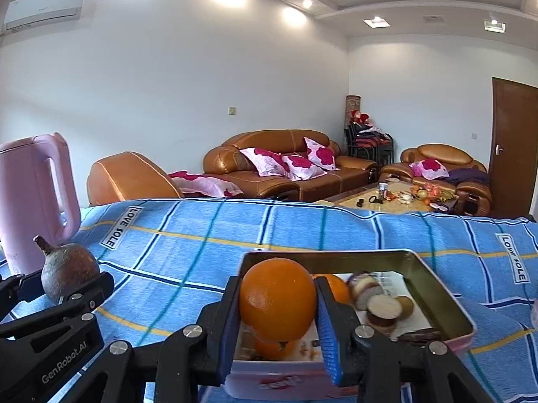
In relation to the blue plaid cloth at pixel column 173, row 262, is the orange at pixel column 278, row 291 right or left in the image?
right

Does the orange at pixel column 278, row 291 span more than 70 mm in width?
no

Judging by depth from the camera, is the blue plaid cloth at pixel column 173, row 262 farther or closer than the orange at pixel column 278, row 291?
farther

